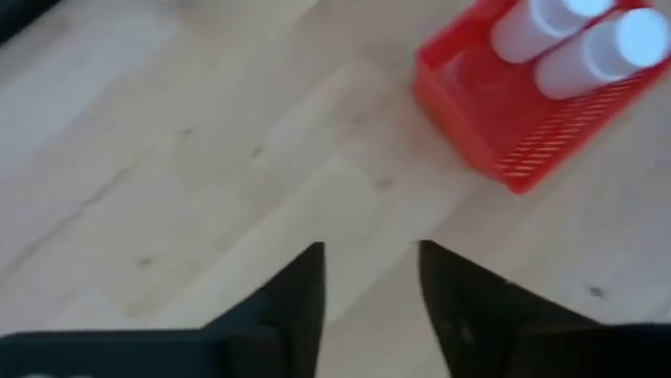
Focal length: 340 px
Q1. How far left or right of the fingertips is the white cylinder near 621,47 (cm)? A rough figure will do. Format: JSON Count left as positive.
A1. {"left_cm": -16}

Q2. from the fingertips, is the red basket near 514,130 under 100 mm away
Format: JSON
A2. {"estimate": false}

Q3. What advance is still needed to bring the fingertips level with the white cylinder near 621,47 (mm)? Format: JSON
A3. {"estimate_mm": 127}

